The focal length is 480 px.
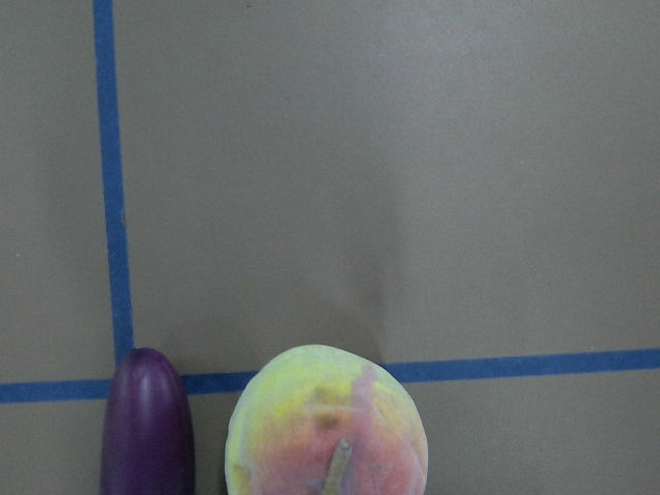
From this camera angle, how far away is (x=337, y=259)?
237 mm

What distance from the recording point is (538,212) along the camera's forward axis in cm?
23.6

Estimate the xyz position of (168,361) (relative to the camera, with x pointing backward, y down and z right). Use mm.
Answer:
(-224, 54, -76)

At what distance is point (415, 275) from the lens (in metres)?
0.237

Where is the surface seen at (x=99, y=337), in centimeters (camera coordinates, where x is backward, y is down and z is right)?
(-23.9, 4.6, -11.6)

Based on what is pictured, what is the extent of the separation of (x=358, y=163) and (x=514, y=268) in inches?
3.67

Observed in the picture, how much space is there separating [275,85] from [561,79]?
143 millimetres

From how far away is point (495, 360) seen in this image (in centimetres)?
23.5

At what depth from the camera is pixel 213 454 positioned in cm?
23.8

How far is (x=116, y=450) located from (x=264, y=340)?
0.262 feet

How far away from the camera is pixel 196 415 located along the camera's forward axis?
238 mm

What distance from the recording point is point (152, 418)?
0.683 feet

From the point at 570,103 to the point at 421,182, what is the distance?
0.276 ft

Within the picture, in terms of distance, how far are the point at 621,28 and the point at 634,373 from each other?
0.566 feet

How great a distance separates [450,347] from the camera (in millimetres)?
236

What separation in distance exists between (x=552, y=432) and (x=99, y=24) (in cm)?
30.6

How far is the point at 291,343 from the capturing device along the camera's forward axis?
23.7cm

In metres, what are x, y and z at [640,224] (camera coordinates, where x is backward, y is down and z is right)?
(-0.235, -0.011, 0.154)
